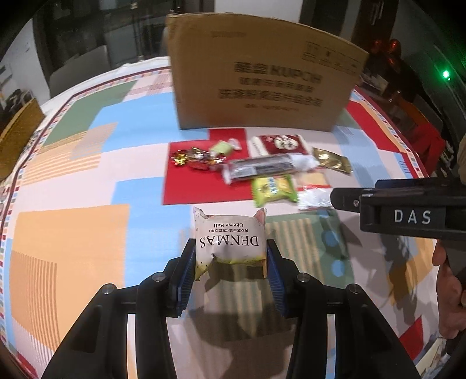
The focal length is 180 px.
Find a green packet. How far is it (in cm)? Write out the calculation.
Position in the image: (269, 188)
Opposite edges: (252, 193), (293, 187)
Size in the image = √((293 - 252)² + (193 - 187)²) = 41 px
Real size ≈ 4.2 cm
Depth = focal length · real size / size in the image = 180 · 4.2 / 41 = 18.4 cm
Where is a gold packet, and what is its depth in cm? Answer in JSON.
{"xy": [329, 159], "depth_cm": 20.0}
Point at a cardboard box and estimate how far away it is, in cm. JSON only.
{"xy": [241, 70], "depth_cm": 15.0}
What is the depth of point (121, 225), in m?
0.150
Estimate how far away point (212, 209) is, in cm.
16.5
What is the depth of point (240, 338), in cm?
11.0
